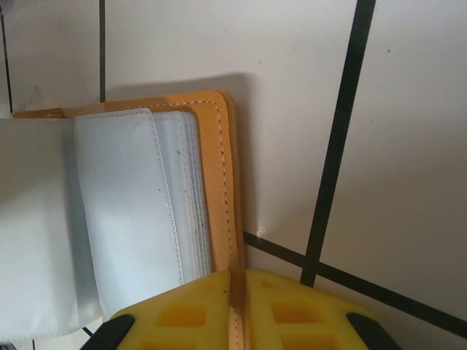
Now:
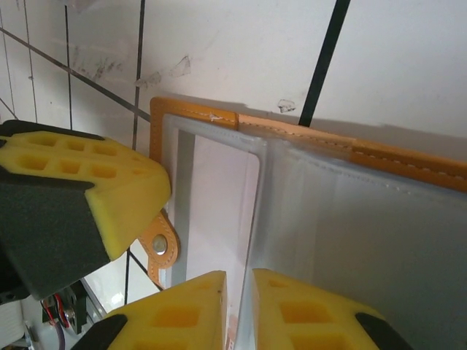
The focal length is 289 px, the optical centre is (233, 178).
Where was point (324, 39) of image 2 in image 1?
[99, 57]
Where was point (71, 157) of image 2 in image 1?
out of view
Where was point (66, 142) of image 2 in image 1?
out of view
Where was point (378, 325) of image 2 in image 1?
on the gripper
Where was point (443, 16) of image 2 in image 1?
[140, 34]
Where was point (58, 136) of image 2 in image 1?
out of view
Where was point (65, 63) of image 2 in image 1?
out of view
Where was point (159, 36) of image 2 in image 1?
[19, 75]
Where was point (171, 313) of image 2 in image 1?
on the gripper
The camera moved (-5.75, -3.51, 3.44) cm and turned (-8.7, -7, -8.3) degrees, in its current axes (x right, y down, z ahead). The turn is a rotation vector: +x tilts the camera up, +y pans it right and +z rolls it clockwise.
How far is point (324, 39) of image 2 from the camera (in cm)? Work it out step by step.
In image 1: (99, 57)
Lens distortion: small
Corrected for the turn = (99, 57) rotated by (8.7, 7, 8.3) degrees = (153, -8)
Shift in x = 153 - 324 = -171 px
Pixels from centre = 153 - 233 = -80 px
Depth = (focal length * move right - pixels from centre * move ahead) / shift = (289 * (-5.75) - (-80) * 3.44) / (-171) = (-1661.75 - (-275.2)) / (-171) = -1386.55 / (-171) = 8.1 cm
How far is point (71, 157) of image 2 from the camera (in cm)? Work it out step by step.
In image 1: out of view, so can't triangulate
Depth ~ 11.5 cm
